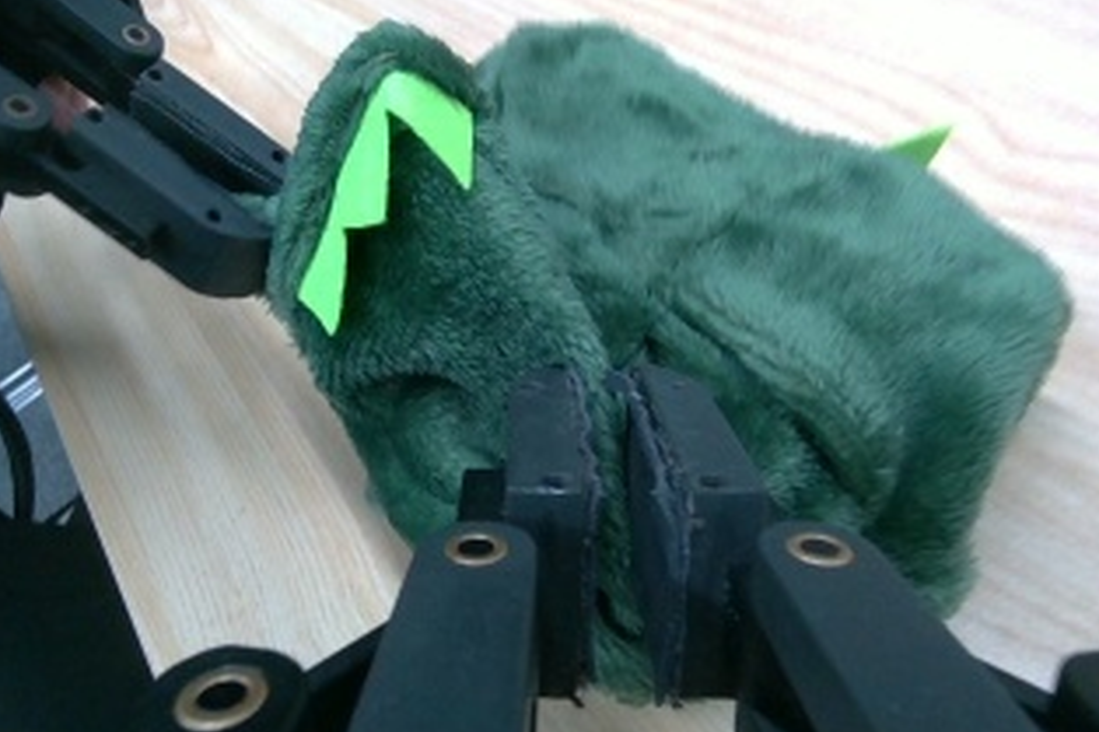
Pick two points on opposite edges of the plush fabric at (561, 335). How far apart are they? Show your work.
Real span ≈ 12.4 cm
Endpoints: (279, 208), (971, 520)
Span in the image = sqrt((971 - 279)^2 + (520 - 208)^2) = 759 px
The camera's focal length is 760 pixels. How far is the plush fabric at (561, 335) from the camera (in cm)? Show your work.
Distance = focal length * real span / span in the image = 760 * 12.4 / 759 = 12.4 cm
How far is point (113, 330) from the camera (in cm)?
26.2
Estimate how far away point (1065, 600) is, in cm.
13.7
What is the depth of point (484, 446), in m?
0.116
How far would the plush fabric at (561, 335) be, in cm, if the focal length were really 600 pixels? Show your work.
Distance = focal length * real span / span in the image = 600 * 12.4 / 759 = 9.8 cm
